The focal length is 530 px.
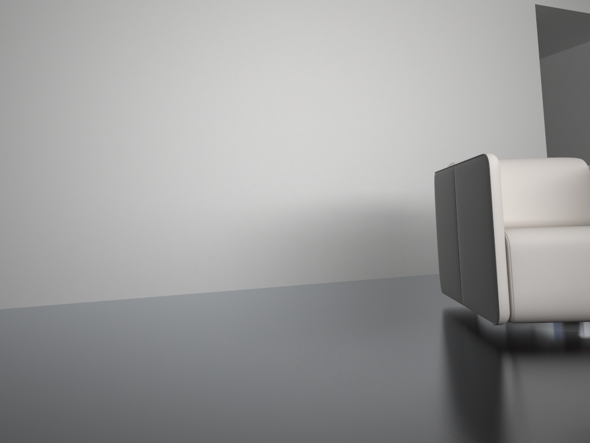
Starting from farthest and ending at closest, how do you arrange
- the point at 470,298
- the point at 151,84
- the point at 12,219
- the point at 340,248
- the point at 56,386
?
the point at 340,248
the point at 151,84
the point at 12,219
the point at 470,298
the point at 56,386

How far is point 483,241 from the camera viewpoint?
6.46ft

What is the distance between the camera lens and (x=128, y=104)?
3199 mm

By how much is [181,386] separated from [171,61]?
2360 millimetres

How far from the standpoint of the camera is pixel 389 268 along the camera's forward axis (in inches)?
153

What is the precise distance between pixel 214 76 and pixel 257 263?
125 cm

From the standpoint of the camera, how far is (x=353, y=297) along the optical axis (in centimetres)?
299

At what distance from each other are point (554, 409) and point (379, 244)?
262cm

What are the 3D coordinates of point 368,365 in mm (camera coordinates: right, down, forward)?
(219, 426, 1646)

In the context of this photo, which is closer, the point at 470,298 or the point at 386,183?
the point at 470,298

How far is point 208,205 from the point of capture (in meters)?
3.39

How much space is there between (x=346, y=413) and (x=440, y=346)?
2.27 feet

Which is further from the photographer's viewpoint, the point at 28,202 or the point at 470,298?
the point at 28,202

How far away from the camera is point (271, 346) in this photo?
1927 mm

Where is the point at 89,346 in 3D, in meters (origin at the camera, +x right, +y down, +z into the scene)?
(-0.75, 0.45, 2.00)

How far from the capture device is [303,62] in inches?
143

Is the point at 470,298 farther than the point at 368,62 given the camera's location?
No

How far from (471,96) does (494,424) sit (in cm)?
349

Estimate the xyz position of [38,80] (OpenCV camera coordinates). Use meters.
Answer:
(-1.48, -0.81, 3.01)

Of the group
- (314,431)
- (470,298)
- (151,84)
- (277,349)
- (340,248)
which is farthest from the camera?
(340,248)

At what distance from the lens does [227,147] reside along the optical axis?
343 cm

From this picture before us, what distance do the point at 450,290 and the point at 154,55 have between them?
2.23 meters

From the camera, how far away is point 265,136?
3531 mm
